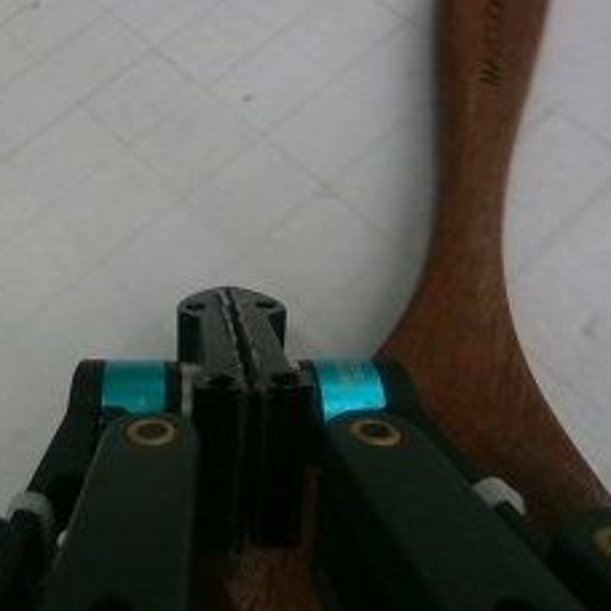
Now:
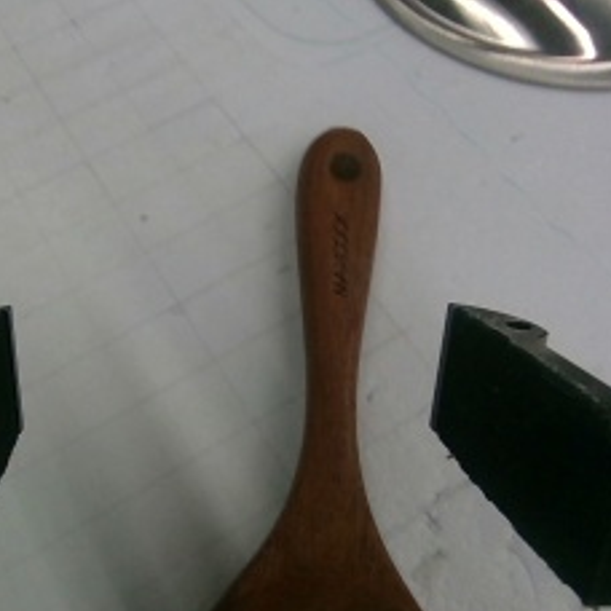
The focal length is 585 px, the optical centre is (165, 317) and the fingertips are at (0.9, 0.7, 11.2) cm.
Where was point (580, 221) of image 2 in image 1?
out of view
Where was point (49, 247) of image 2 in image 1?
[136, 154]
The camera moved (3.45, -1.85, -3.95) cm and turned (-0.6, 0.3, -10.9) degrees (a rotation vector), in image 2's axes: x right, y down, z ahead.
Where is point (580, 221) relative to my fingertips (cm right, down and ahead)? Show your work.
Match in image 1: out of view, so can't triangulate
Estimated depth ~ 16.6 cm
Right of the camera = (x - centre x) * depth / focal length = (580 - 165) * 16.6 / 585 = 11.8 cm
Down from the camera = (y - centre y) * depth / focal length = (221 - 317) * 16.6 / 585 = -2.7 cm
From the fingertips = (right, down, depth) - fingertips = (11.8, -2.7, 16.6) - (0.9, 0.7, 11.2) = (10.9, -3.4, 5.4) cm
Between the fingers? no
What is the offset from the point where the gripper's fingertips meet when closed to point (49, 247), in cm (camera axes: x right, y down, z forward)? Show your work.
Match in image 1: (136, 154)
Lens distortion: small
Corrected for the turn = (136, 154) rotated by (0.6, -0.3, 10.9) degrees = (165, 145)
Parallax in x = 165 - 49 = 116 px
Pixels from centre = 165 - 165 = 0 px
Depth = (focal length * move right - pixels from centre * move ahead) / parallax = (585 * 3.45 - 0 * (-3.95)) / 116 = (2018.25 - 0) / 116 = 2018.25 / 116 = 17.4 cm
Right of the camera = (x - centre x) * depth / focal length = (49 - 165) * 17.4 / 585 = -3.5 cm
Down from the camera = (y - centre y) * depth / focal length = (247 - 317) * 17.4 / 585 = -2.1 cm
From the fingertips = (right, down, depth) - fingertips = (-3.5, -2.1, 17.4) - (0.9, 0.7, 11.2) = (-4.4, -2.8, 6.2) cm
Between the fingers? no
